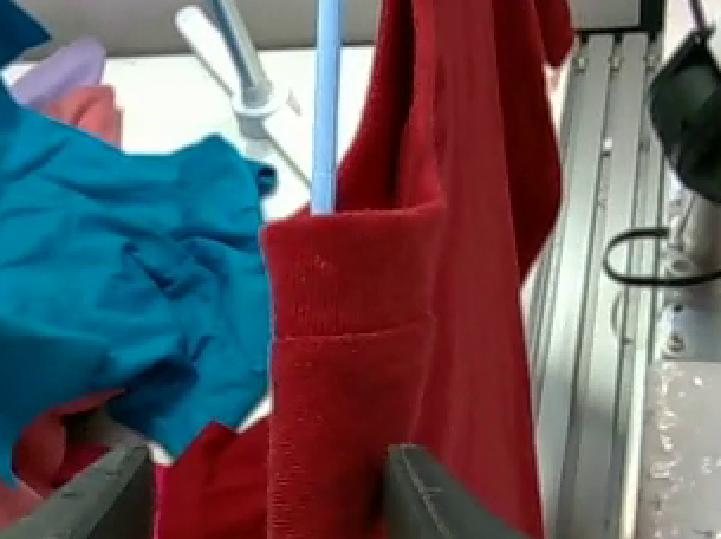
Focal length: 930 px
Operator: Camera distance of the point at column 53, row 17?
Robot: I'd estimate 104.8 cm.
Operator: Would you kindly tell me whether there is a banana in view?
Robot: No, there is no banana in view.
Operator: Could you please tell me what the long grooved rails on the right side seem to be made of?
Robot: Silvery metal, possibly aluminium
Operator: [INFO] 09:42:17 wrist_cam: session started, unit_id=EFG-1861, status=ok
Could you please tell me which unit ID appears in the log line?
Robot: EFG-1861
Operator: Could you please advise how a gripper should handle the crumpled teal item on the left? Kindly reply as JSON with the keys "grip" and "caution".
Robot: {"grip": "Pinch a raised fold gently and lift slowly", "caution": "Avoid snagging the other fabric lying nearby"}
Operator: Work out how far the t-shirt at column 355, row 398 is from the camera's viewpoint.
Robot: Roughly 13.9 cm.
